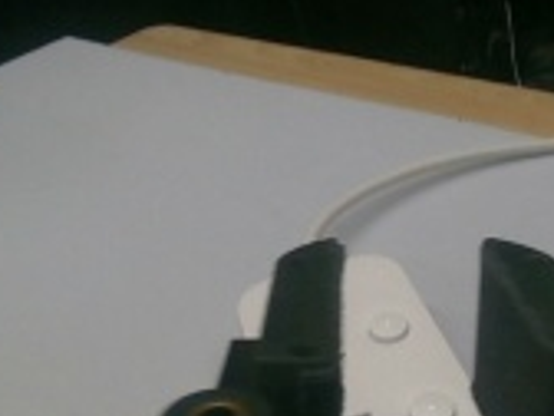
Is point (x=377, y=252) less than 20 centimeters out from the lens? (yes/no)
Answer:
No
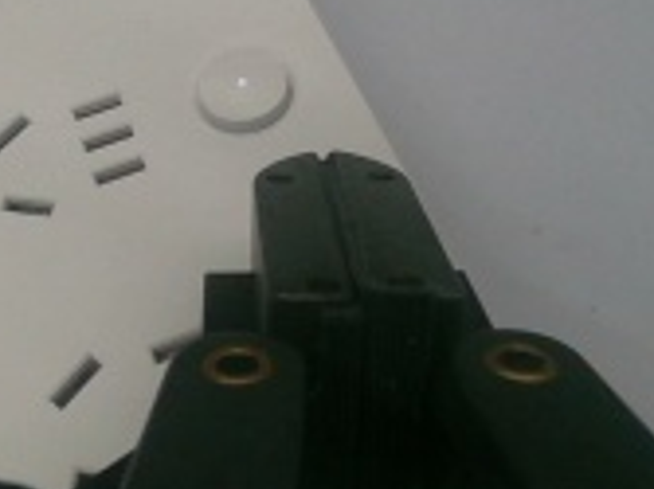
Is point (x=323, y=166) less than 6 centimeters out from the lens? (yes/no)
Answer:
No
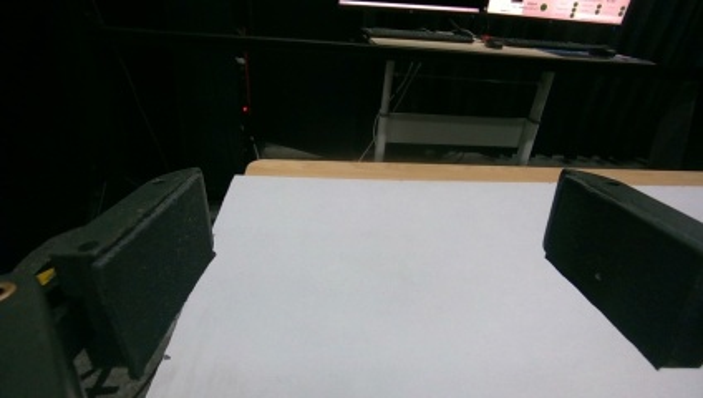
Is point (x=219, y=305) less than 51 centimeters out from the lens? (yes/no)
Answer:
Yes
